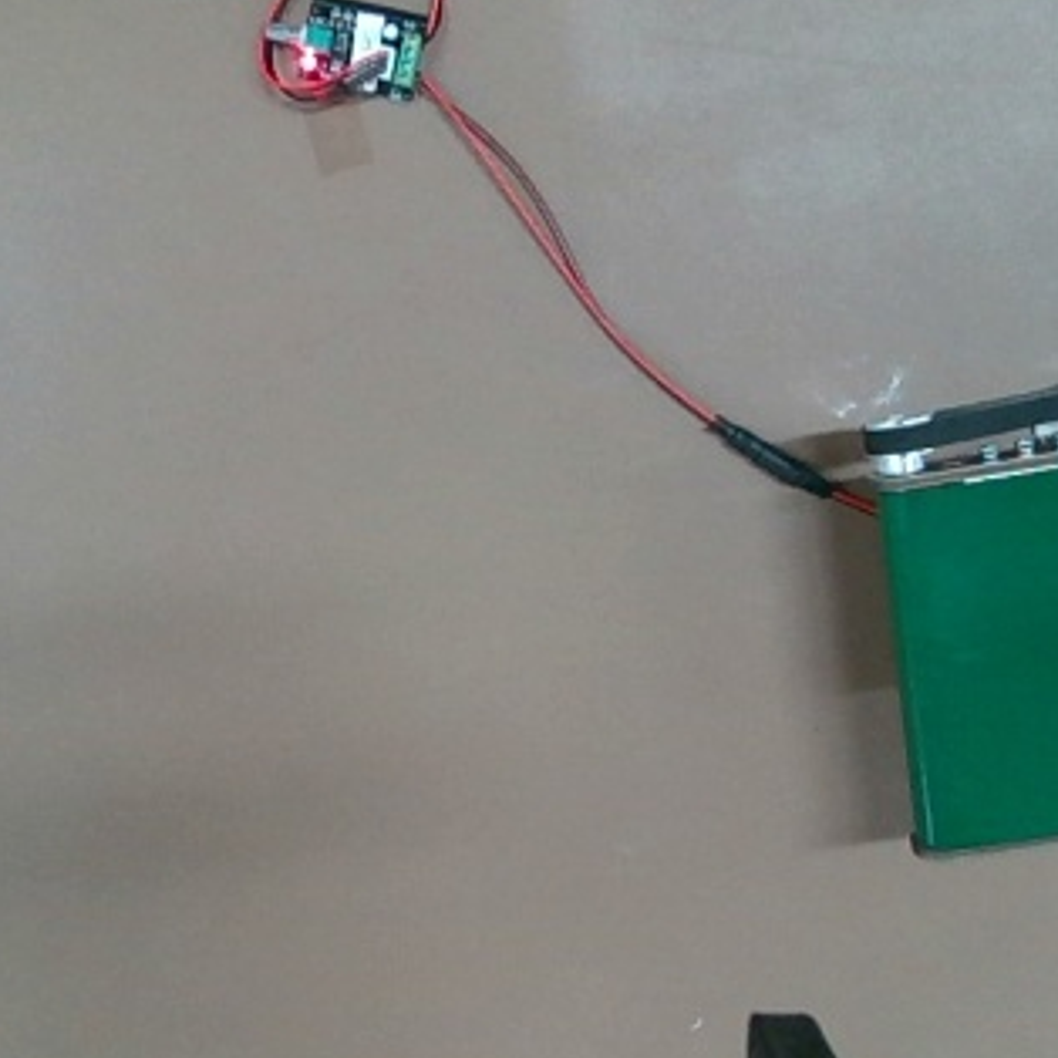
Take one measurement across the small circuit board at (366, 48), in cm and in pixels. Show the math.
Real span ≈ 4.8 cm
Edges: (303, 33), (418, 61)
Span in pixels = √((418 − 303)² + (61 − 33)²) = 118 px
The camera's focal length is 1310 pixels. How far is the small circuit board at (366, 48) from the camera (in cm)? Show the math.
Distance from the camera = focal length × real span ÷ span in pixels = 1310 × 4.8 ÷ 118 = 53.3 cm
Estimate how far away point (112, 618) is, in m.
0.591
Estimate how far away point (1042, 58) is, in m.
0.534
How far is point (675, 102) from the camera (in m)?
0.542
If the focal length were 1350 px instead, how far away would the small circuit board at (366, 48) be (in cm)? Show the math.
Distance from the camera = focal length × real span ÷ span in pixels = 1350 × 4.8 ÷ 118 = 54.9 cm
